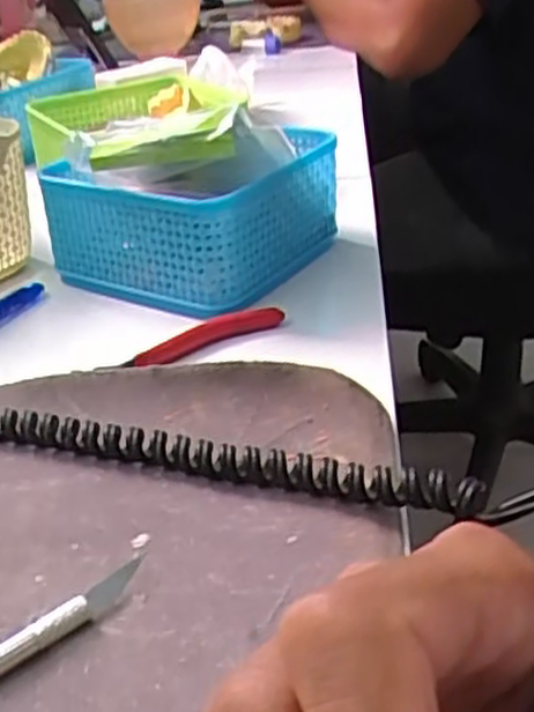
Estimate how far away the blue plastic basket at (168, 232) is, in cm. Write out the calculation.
Edge pixels: (50, 247), (337, 206)
Actual size ~ 16.6 cm
Size in the image = sqrt((337 - 50)**2 + (247 - 206)**2) = 290 px
Focal length ~ 870 px
Depth = focal length * actual size / size in the image = 870 * 16.6 / 290 = 49.8 cm
